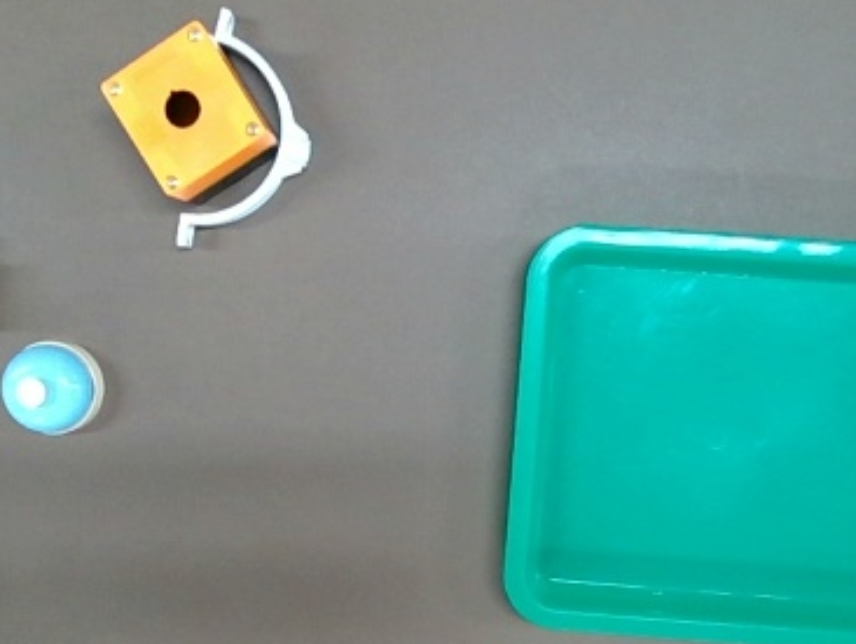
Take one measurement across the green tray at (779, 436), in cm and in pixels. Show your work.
Real span ≈ 26.0 cm
Edge pixels: (767, 642), (797, 241)
Span in pixels = sqrt((797 - 767)^2 + (642 - 241)^2) = 402 px
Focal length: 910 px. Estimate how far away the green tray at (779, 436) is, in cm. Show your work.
Depth = focal length * real span / span in pixels = 910 * 26.0 / 402 = 58.9 cm
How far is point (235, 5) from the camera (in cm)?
58.5
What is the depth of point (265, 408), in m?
0.622
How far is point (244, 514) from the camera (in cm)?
63.3
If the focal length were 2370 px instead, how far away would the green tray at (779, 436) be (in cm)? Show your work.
Depth = focal length * real span / span in pixels = 2370 * 26.0 / 402 = 153.3 cm
